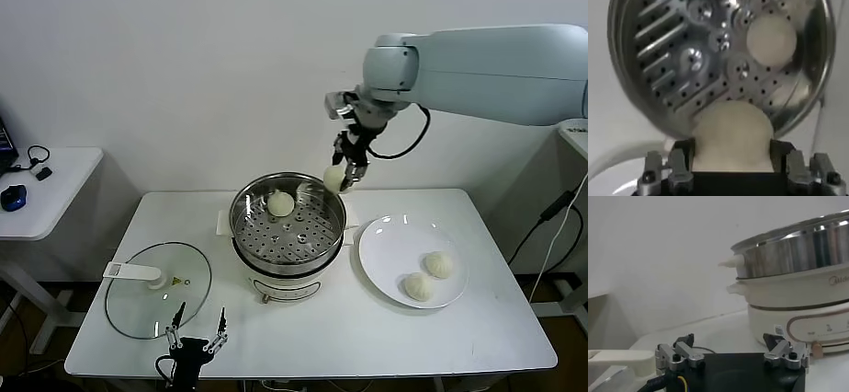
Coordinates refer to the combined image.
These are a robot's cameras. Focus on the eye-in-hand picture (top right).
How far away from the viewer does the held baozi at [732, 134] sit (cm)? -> 22.2cm
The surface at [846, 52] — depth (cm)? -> 59.1cm
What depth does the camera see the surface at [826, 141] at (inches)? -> 23.4in
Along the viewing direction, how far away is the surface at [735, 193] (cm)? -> 14.9cm
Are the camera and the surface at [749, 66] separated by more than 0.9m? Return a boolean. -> false
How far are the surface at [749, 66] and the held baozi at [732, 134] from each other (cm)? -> 22.1cm
